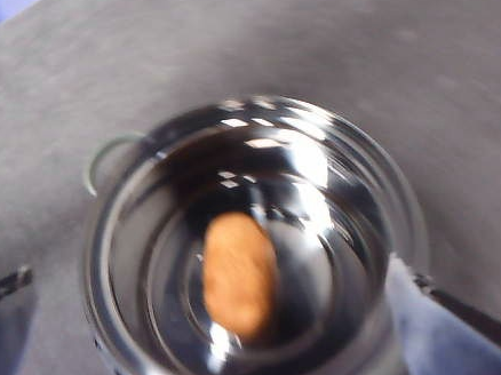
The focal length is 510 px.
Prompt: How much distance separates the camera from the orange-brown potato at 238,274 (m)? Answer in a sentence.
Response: In camera coordinates, the orange-brown potato at 238,274 has a depth of 0.375 m.

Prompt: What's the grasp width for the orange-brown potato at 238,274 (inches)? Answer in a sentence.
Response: The orange-brown potato at 238,274 measures 2.1 in across.

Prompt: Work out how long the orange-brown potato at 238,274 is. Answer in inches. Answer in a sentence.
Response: In real life, the orange-brown potato at 238,274 is about 3.7 in long.

